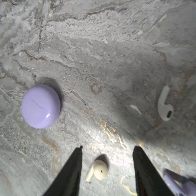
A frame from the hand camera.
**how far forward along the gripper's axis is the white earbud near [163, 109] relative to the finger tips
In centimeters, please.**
3.8 centimeters

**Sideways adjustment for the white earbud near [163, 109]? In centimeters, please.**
right: 5.5 centimeters

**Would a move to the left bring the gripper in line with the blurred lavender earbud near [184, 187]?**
no

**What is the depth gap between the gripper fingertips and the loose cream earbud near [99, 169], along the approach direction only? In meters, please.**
0.021 meters

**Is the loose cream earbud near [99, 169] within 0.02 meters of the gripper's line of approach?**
no

